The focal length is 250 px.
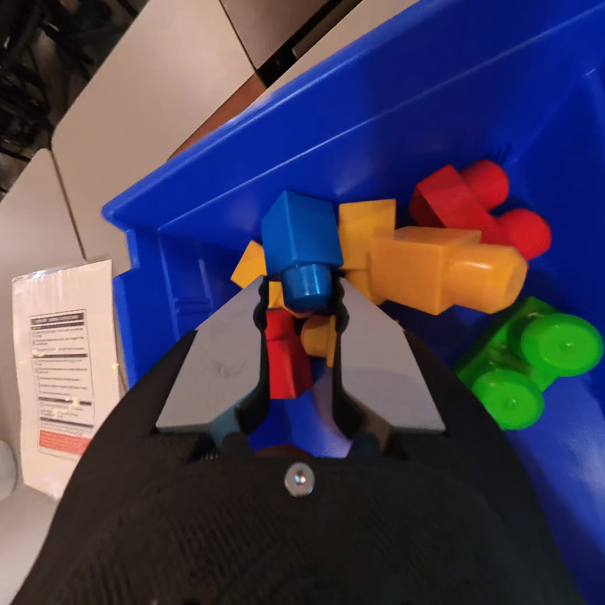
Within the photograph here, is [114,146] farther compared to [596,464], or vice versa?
[114,146]

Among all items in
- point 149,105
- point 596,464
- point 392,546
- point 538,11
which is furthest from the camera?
point 149,105

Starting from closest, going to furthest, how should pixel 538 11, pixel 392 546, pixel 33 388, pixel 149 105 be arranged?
1. pixel 392 546
2. pixel 538 11
3. pixel 149 105
4. pixel 33 388

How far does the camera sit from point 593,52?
86 mm

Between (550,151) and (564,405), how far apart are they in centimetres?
12.7

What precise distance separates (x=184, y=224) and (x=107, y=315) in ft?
0.701

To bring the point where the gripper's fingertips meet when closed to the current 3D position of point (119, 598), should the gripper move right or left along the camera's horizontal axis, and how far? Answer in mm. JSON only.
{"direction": "left", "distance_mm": 26}

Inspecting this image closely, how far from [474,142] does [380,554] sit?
15.6 centimetres

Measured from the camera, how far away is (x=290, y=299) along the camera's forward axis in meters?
0.125

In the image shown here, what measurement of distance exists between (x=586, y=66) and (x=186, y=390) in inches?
6.84

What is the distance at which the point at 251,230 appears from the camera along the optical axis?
0.164m

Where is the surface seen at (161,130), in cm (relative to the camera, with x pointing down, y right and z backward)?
(-16.9, -13.9, -25.0)

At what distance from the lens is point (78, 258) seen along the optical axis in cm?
30.2

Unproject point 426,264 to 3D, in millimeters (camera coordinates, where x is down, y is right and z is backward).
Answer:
(-15, 48, -99)

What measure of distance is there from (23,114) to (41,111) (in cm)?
9.9

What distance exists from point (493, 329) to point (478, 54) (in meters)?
0.118

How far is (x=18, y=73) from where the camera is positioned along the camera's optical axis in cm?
165.1

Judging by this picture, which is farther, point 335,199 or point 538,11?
point 335,199

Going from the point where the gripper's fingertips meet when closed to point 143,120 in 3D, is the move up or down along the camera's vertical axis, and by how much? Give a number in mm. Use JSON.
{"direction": "up", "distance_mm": 172}

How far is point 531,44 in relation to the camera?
8.1 cm

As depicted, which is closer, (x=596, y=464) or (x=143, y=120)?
(x=596, y=464)

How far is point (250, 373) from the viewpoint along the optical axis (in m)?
0.077

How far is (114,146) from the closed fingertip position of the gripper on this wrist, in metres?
0.286

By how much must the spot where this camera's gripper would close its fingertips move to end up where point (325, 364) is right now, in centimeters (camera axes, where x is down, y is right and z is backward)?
(6.0, 1.7, -3.3)

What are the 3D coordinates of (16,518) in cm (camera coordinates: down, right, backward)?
(30.7, -40.6, -36.1)

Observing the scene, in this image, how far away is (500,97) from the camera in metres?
0.098

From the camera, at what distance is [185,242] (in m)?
0.156
